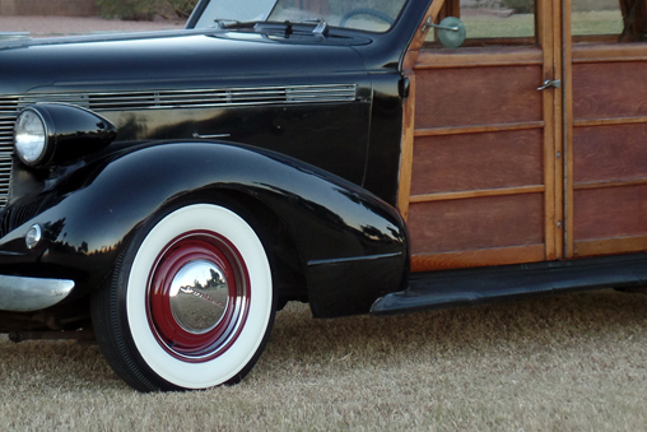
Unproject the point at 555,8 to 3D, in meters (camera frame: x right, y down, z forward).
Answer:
(0.96, -0.85, 5.43)

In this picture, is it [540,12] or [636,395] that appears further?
[540,12]

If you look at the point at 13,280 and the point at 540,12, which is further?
the point at 540,12

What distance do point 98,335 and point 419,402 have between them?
1097 millimetres

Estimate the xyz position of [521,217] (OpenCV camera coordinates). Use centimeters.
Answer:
(81, 1, 541)

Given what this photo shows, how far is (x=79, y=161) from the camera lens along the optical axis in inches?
180

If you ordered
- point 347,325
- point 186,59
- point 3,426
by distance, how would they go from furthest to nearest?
point 347,325, point 186,59, point 3,426

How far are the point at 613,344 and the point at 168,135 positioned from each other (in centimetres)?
204

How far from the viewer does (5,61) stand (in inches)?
184

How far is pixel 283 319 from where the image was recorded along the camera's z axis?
606 centimetres

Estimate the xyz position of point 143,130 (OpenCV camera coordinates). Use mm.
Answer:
(-648, -307, 4745)

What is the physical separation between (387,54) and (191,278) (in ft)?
4.06

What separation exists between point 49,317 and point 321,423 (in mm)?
1053

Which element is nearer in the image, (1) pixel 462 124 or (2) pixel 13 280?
(2) pixel 13 280

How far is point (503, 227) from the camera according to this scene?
17.6ft

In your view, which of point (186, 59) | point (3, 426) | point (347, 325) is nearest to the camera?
point (3, 426)

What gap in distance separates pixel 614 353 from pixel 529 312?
0.87m

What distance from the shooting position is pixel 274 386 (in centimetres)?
459

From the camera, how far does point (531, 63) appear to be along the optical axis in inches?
211

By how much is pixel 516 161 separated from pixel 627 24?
1.04 metres

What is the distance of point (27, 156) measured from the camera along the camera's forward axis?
14.7ft

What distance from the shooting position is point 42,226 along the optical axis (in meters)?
4.34

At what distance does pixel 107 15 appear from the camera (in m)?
25.4
